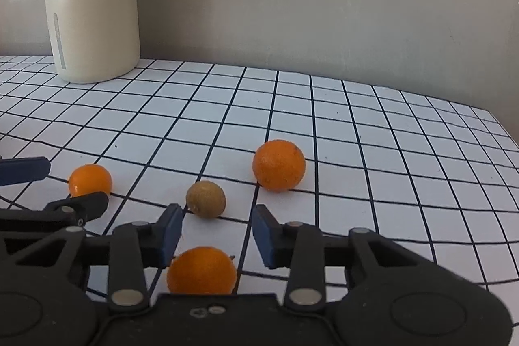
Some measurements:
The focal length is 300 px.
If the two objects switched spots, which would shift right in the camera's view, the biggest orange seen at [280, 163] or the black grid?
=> The biggest orange.
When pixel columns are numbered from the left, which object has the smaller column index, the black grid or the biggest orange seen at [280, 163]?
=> The biggest orange.
